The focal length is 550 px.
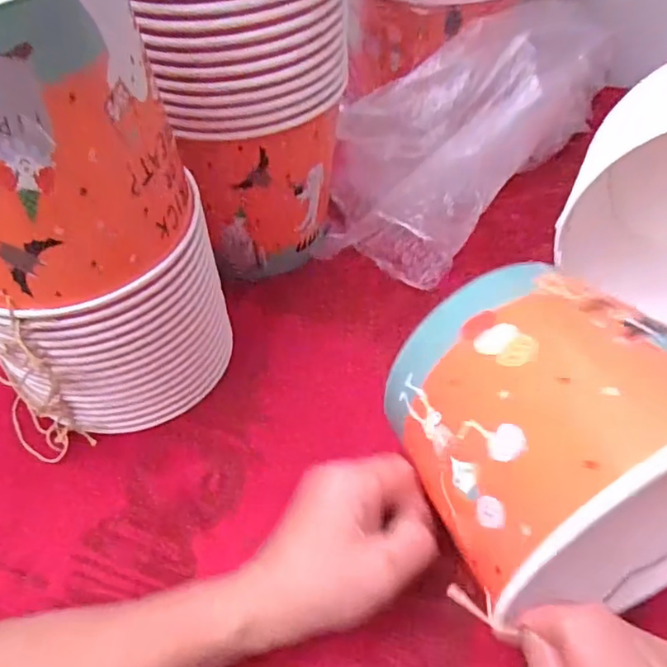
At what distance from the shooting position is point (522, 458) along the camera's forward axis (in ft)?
0.76

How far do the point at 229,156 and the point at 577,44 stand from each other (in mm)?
313

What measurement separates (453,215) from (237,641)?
32.9cm

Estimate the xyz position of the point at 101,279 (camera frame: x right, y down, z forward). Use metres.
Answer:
(-0.130, -0.028, 0.306)

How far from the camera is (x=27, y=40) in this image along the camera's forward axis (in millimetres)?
235

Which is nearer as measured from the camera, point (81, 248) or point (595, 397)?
point (595, 397)

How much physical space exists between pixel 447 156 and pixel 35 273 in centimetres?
31.9

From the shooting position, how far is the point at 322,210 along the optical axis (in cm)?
51.1

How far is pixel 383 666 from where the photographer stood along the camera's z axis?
0.913 feet

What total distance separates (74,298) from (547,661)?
291 mm

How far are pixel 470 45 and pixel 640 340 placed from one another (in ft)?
1.16

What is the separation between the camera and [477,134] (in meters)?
0.48

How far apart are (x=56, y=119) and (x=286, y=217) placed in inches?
9.11

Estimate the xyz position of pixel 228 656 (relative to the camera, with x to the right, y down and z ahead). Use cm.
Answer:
(-5.0, 15.4, 23.7)

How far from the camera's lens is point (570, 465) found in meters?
0.22

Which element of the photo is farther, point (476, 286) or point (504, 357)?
point (476, 286)

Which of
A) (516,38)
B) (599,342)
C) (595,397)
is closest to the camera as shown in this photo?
(595,397)

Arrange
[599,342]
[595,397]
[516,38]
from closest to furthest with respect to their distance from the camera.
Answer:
[595,397], [599,342], [516,38]

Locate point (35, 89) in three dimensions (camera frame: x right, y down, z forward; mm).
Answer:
(-127, -100, 244)

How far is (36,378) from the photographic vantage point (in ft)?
1.12

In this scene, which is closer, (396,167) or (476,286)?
(476,286)

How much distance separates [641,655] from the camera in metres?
0.20

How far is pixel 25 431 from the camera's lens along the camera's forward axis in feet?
1.25
